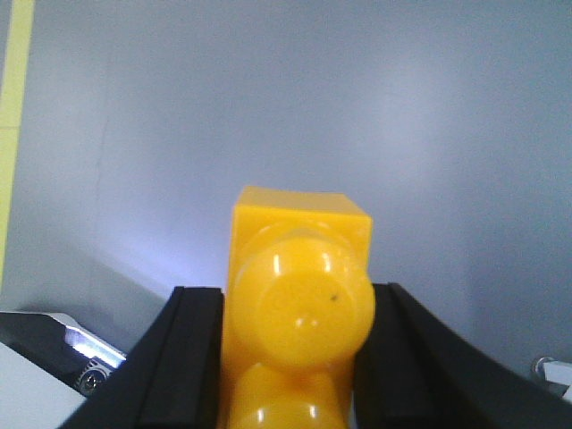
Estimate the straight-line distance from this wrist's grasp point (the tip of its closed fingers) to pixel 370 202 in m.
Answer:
1.005

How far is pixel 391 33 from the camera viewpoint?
3.675 ft

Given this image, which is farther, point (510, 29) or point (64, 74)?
point (64, 74)

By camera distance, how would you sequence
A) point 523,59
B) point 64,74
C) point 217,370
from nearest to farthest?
point 217,370, point 523,59, point 64,74

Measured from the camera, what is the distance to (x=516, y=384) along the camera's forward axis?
7.9 centimetres

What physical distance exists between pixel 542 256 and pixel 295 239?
3.776 feet

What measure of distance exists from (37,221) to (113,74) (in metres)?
0.472

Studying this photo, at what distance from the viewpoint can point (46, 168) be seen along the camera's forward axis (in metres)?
1.275

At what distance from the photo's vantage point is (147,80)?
1214 millimetres

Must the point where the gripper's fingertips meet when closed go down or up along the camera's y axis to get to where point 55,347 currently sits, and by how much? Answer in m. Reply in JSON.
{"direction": "down", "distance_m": 0.303}

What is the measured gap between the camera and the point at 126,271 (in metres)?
1.201

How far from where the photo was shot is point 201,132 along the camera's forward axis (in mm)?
1176

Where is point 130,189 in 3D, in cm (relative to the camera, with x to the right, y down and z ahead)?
(-42.1, -3.3, 121.6)

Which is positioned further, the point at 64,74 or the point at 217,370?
the point at 64,74

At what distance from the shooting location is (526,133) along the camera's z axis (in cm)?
108.4

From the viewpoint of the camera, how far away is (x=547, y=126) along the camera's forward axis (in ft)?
3.537

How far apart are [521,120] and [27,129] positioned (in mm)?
1327

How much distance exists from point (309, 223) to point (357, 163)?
101.5 cm

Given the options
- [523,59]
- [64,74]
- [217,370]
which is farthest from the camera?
[64,74]

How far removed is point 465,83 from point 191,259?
2.682ft

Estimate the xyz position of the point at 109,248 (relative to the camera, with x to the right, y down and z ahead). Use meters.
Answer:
(-0.479, 0.129, 1.224)

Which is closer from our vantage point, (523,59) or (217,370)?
(217,370)

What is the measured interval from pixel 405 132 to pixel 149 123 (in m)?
0.675

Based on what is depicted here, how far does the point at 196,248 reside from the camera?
3.807 ft

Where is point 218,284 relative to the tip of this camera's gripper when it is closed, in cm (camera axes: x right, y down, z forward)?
(-16.8, 18.3, 101.1)

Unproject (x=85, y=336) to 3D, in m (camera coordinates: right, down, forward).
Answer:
(-0.477, 0.325, 1.075)

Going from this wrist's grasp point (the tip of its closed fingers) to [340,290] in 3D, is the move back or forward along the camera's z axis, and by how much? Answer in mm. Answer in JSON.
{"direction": "back", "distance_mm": 27}
